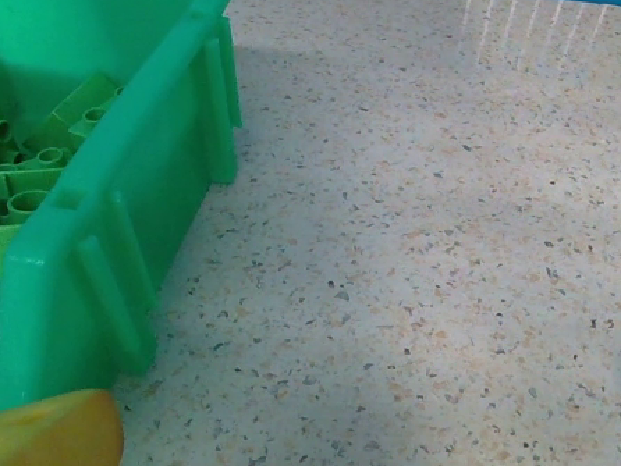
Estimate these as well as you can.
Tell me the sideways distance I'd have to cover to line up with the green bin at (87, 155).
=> 7.4cm to the left, approximately.
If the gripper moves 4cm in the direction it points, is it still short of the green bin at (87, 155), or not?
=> Yep.
